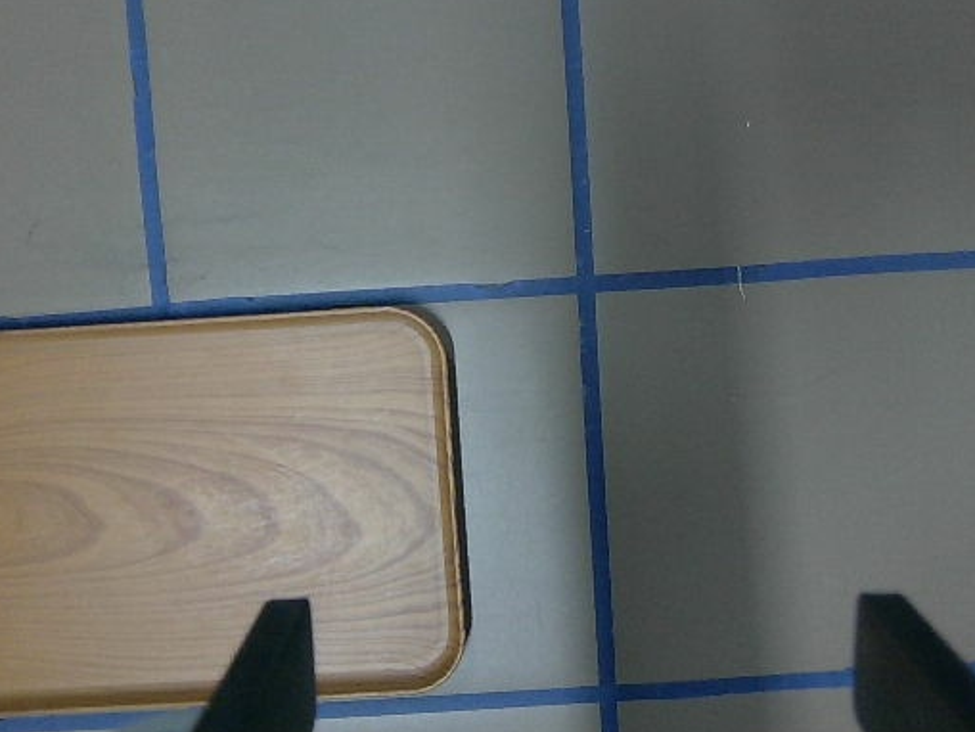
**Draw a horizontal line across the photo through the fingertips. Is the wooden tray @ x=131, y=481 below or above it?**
above

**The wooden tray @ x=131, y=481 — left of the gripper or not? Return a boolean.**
true

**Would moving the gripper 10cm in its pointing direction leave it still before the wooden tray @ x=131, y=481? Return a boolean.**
true

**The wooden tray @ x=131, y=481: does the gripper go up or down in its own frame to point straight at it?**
down

